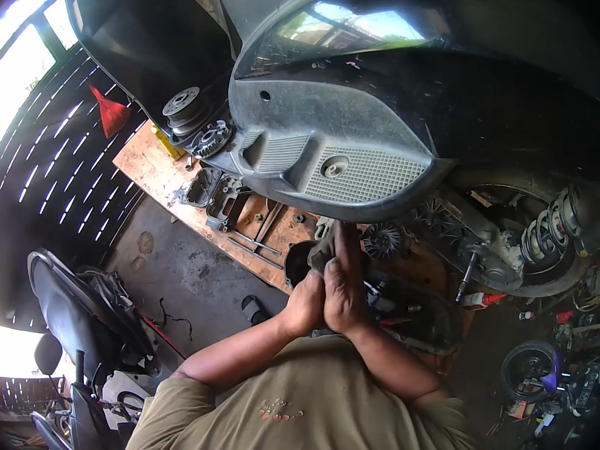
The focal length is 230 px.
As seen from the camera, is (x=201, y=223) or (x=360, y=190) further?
(x=201, y=223)

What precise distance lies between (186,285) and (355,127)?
1447 mm

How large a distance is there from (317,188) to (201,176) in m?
0.621

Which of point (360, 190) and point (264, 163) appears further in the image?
point (264, 163)

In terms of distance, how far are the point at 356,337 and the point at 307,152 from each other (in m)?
0.250

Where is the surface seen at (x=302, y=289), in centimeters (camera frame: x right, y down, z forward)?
(0.3, 8.4, 29.1)

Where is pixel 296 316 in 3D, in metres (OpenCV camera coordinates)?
(-0.004, 0.119, 0.286)

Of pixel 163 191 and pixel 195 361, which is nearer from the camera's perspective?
pixel 195 361

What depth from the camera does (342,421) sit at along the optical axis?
0.182 meters

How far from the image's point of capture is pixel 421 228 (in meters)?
0.436

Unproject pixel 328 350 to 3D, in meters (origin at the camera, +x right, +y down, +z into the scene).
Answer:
(0.050, 0.213, 0.353)

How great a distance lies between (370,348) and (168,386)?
30.1cm

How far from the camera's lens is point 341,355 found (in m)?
0.339

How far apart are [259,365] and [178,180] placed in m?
0.711

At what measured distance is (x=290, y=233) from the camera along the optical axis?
66.6 centimetres

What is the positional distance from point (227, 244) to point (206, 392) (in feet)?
1.489

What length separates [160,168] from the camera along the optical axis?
79.2 cm

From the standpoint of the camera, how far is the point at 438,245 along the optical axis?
427 mm

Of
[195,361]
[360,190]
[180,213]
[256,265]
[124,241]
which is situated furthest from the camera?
[124,241]

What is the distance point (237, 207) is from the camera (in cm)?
69.6

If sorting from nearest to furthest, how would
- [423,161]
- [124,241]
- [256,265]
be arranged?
1. [423,161]
2. [256,265]
3. [124,241]

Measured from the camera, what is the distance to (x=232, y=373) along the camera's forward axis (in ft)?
0.931

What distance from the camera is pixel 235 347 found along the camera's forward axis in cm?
29.9
